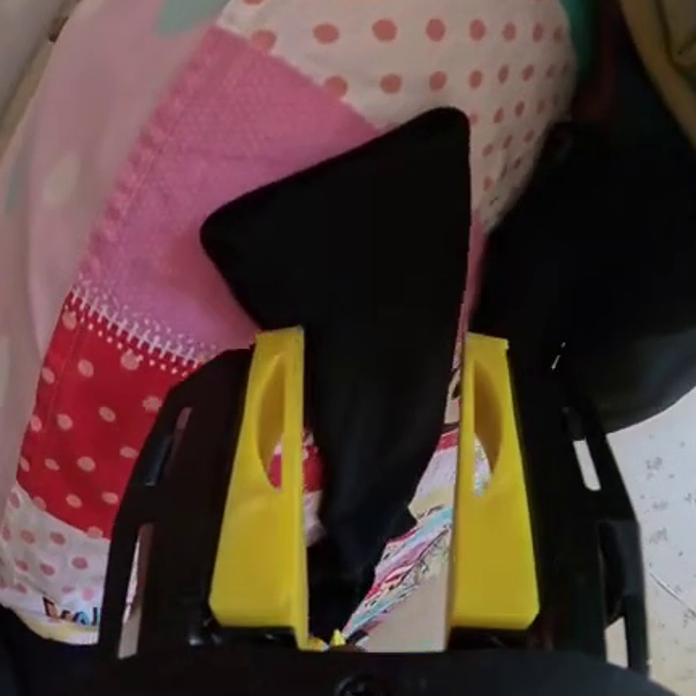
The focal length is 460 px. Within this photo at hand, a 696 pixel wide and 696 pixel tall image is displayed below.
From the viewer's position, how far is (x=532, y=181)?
31.5 cm

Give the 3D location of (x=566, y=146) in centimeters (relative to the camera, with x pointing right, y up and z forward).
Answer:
(16.2, 15.3, 30.1)

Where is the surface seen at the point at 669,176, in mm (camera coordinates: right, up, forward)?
(196, 106, 227)

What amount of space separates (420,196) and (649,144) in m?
0.163

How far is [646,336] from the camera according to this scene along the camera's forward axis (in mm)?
266

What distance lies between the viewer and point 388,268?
0.247 metres

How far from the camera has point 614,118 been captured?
25.3cm

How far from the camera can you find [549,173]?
1.011 ft

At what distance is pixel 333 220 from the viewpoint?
211 mm

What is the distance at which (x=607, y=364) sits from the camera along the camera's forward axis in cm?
30.1

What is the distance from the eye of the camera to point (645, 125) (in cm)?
23.4

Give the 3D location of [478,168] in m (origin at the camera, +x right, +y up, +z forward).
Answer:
(0.080, 0.111, 0.263)

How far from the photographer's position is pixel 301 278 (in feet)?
0.721
